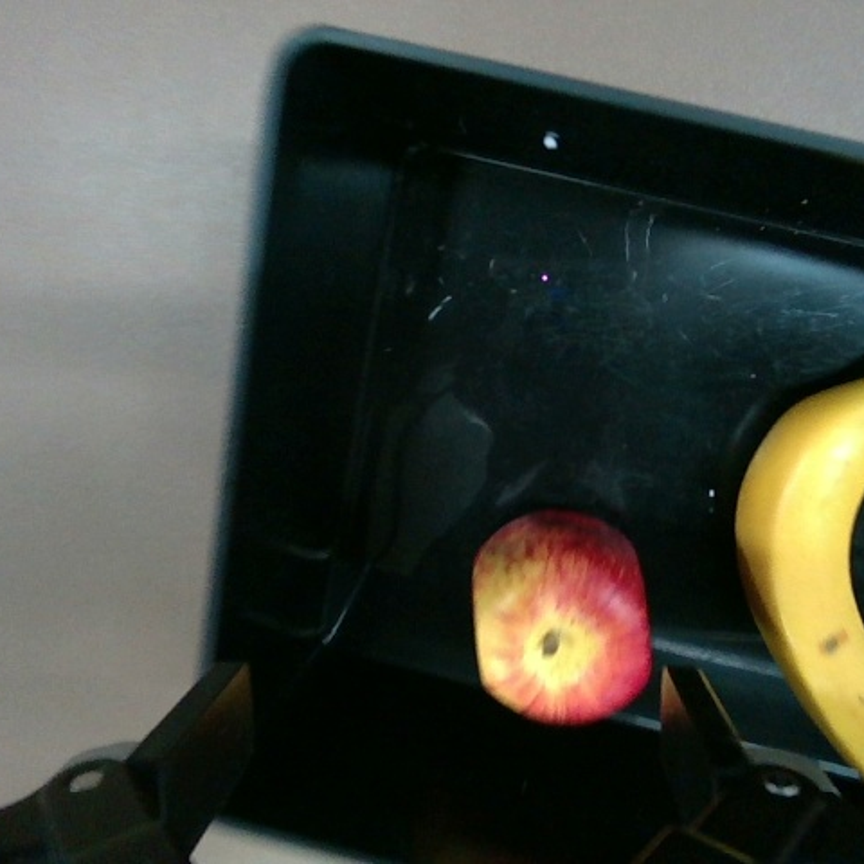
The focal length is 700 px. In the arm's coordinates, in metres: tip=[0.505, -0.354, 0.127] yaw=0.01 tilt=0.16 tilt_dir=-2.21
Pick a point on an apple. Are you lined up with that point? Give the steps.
Apple: at (562, 616)
Spot straight below the gripper: (494, 565)
Gap right in the picture ≈ 0.025 m
Gap up in the picture ≈ -0.012 m
Picture right, in the arm's axes = (cos(yaw), sin(yaw)) = (cos(0.01), sin(0.01)) = (1.000, 0.010)
Picture up, in the arm's axes = (-sin(yaw), cos(yaw)) = (-0.010, 1.000)
Move = gap right × picture right + gap up × picture up = 0.025 × (1.000, 0.010) + (-0.012) × (-0.010, 1.000) = (0.025, -0.012) m
Target = tip + move = (0.505, -0.354) + (0.025, -0.012) = (0.530, -0.366) m
Distance to move = √(0.025² + (-0.012)²) = 0.028 m
Lined up (within 0.02 m)? 0.028 ≥ 0.02, so no
